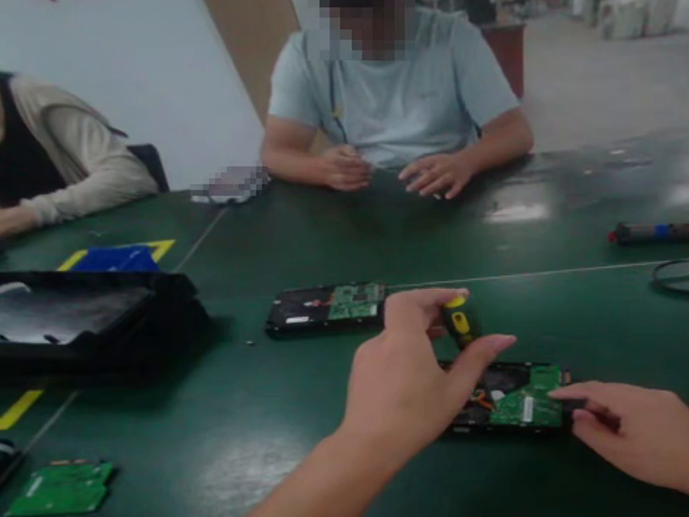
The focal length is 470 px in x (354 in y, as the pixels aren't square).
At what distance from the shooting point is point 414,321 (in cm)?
27.6

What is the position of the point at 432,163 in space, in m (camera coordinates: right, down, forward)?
(0.167, -0.216, 0.931)

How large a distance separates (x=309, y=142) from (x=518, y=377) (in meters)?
1.000

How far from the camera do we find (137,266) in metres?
0.817

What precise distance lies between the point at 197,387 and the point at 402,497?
1.002ft

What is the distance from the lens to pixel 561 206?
815 millimetres

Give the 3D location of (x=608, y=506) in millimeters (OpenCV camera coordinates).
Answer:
(205, 253, 285)

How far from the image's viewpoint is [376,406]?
0.256 meters

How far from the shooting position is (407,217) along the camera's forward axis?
0.956 meters

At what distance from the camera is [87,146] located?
1.314 metres

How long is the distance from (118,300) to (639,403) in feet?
1.928

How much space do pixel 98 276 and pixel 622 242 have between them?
70.3 cm

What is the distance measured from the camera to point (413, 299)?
11.25 inches

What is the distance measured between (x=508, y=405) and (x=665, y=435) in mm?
134

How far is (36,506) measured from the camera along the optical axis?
40.4cm

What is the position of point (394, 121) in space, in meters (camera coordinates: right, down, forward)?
(0.133, -0.396, 1.257)

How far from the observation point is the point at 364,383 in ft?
0.891
